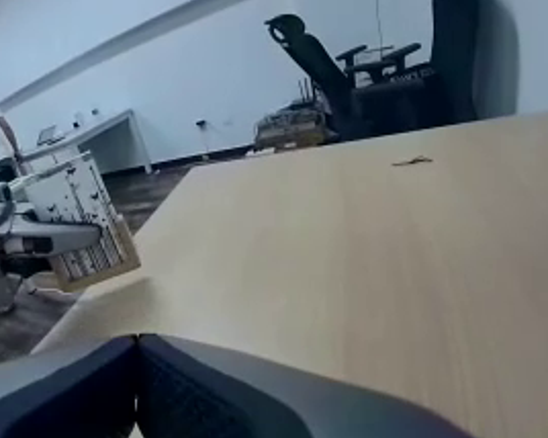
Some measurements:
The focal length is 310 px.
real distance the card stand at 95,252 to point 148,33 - 2.69 m
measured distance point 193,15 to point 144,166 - 1.59 m
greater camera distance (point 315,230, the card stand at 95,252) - point 315,230
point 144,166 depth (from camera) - 2.99 m
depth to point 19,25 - 2.07 m
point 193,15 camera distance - 2.16 m
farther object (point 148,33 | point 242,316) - point 148,33
